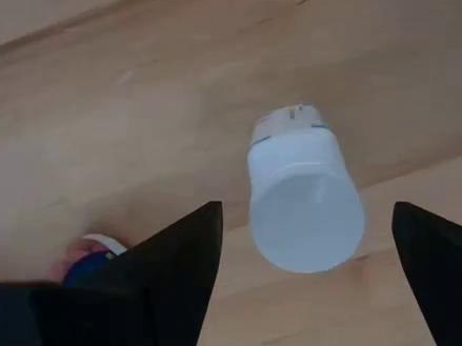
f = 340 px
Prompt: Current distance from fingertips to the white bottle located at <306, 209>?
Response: That's about 0.3 centimetres.

